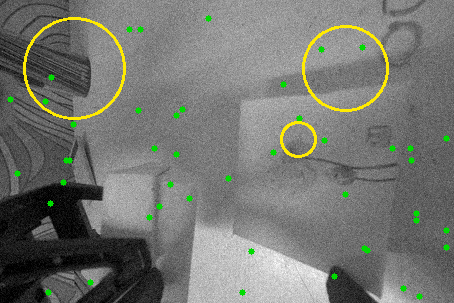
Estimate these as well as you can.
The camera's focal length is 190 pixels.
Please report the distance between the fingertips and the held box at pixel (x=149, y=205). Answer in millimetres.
60 millimeters
